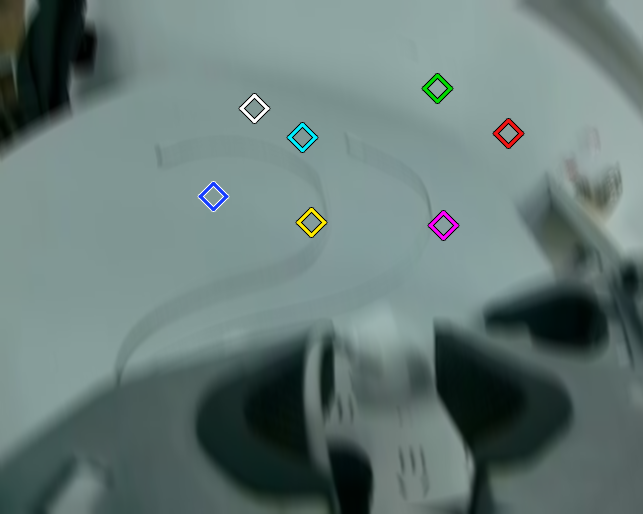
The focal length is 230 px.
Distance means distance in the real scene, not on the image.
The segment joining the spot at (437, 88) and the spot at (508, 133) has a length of 38.3 cm.
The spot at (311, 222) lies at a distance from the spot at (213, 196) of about 11.8 cm.
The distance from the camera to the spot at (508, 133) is 66.5 cm.
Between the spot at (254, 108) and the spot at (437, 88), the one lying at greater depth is the spot at (437, 88).
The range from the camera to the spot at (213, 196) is 26.3 cm.
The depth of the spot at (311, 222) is 26.5 cm.
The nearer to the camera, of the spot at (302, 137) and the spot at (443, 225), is the spot at (443, 225).
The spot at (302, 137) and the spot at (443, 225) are 29.7 cm apart.
